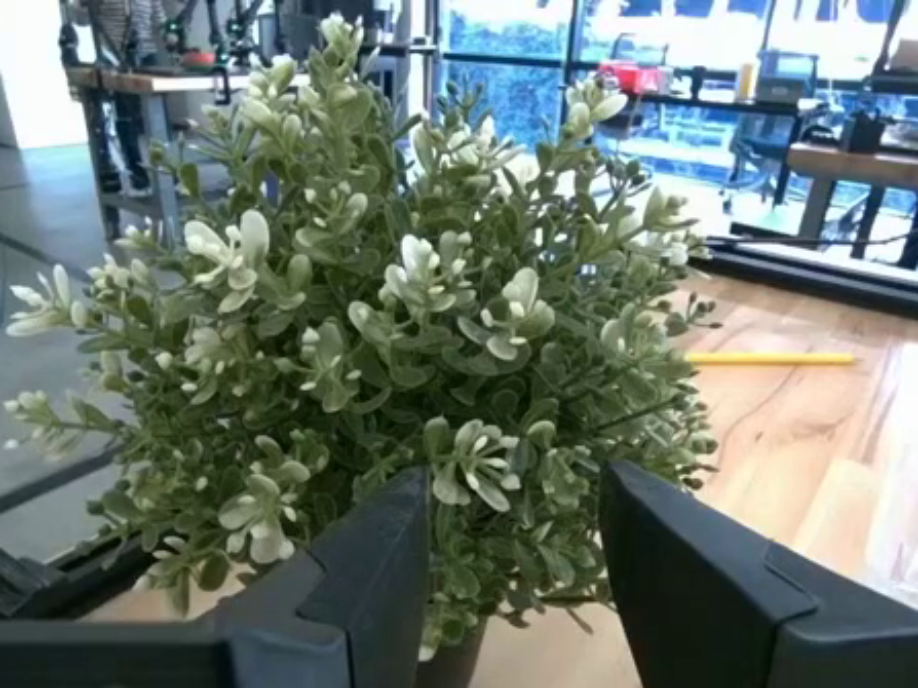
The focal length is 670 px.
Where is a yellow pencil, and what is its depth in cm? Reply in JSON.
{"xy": [775, 356], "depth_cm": 55.3}
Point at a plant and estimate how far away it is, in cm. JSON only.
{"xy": [395, 319], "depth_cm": 14.3}
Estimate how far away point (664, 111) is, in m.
3.957
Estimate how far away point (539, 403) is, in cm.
14.8
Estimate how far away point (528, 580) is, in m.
0.149
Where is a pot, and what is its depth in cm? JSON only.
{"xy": [446, 674], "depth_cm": 23.6}
